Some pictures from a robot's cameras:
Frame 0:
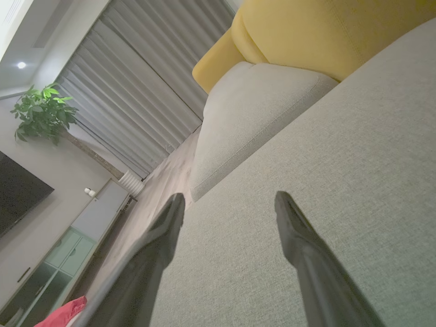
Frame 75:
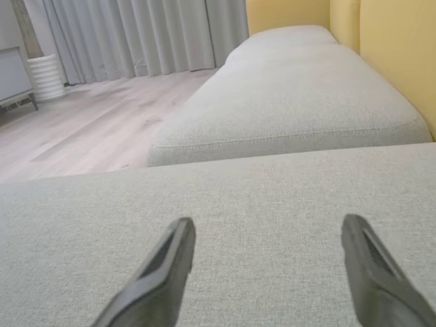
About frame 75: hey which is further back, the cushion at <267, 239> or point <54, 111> Point <54, 111>
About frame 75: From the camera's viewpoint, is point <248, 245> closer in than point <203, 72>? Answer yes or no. Yes
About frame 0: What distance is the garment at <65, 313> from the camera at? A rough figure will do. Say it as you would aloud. Forty-four centimetres
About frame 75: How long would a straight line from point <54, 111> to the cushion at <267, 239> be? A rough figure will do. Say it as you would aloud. Three hundred six centimetres
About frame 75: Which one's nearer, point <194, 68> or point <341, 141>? Point <341, 141>
